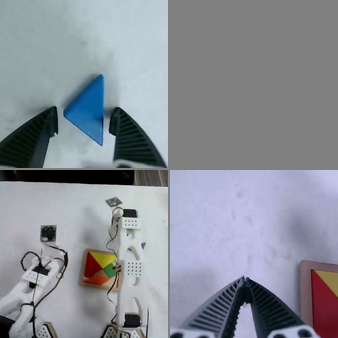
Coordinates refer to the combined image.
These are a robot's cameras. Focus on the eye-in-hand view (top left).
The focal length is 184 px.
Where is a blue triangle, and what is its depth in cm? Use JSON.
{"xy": [88, 109], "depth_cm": 12.3}
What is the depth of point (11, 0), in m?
0.109
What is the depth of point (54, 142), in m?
0.140
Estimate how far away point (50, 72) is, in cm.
12.3
